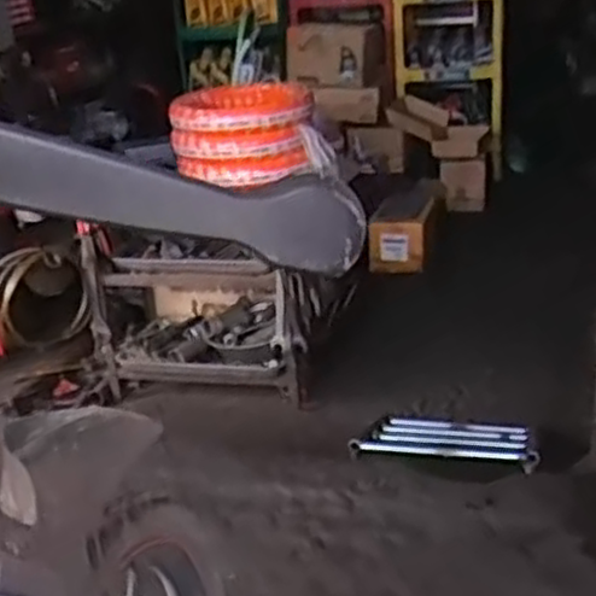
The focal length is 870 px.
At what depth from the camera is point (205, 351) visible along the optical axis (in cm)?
238.0

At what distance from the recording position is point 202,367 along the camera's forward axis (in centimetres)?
239.8

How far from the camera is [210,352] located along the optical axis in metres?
2.383

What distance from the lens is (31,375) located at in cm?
251.4

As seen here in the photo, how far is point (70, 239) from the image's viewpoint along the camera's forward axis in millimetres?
2506

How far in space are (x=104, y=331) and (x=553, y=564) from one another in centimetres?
141.1

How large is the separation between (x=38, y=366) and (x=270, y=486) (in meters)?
1.140

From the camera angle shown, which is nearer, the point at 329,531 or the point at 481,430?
the point at 329,531

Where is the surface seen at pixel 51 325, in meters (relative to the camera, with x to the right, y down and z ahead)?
(-0.732, 0.083, 2.600)

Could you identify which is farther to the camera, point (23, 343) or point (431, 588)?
point (23, 343)

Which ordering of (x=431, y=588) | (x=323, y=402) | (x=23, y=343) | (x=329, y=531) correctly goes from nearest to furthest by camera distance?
(x=431, y=588)
(x=329, y=531)
(x=323, y=402)
(x=23, y=343)

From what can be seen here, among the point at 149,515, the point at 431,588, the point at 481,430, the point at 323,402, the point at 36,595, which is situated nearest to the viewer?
the point at 36,595

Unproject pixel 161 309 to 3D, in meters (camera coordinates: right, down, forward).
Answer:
(-0.411, 0.036, 2.629)

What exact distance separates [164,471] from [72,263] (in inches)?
37.95

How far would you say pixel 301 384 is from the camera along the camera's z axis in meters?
2.318

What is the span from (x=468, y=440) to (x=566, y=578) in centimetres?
61.4

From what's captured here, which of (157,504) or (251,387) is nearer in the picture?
(157,504)

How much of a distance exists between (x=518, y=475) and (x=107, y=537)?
1229 mm

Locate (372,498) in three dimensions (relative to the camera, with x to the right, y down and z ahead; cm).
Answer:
(14.4, 39.0, 166.4)

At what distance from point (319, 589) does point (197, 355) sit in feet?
3.360

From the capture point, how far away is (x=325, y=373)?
2.368 metres

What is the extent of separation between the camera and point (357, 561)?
1.498 metres

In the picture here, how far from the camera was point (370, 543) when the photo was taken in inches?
63.59
